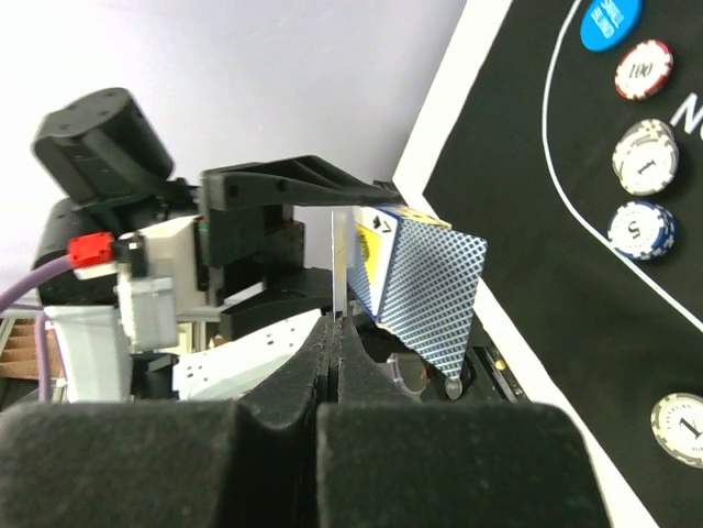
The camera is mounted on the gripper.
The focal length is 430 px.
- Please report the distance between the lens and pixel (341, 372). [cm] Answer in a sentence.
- Pixel (341, 372) sits 9.4cm from the camera.
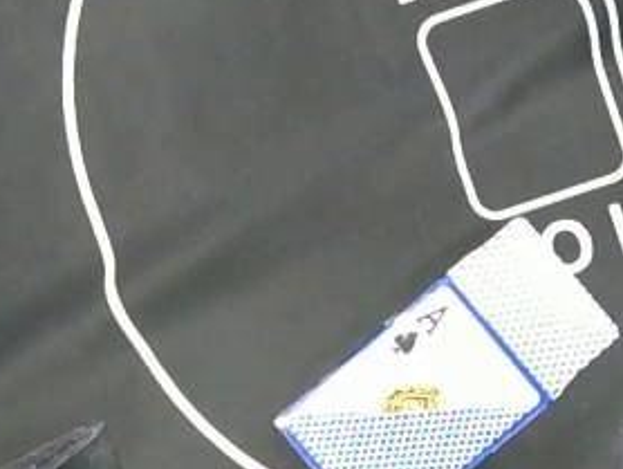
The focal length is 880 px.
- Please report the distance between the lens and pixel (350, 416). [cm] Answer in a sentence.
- Pixel (350, 416) sits 34.1cm from the camera.
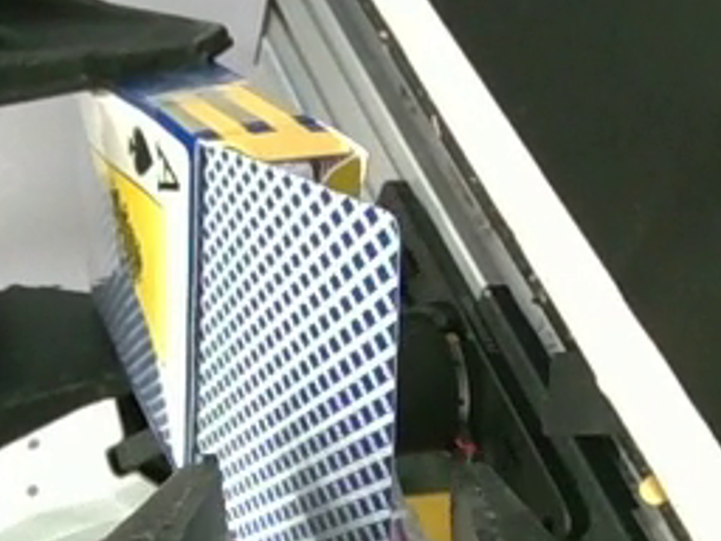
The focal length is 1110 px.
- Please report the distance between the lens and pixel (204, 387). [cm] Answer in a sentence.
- Pixel (204, 387) sits 20.9cm from the camera.
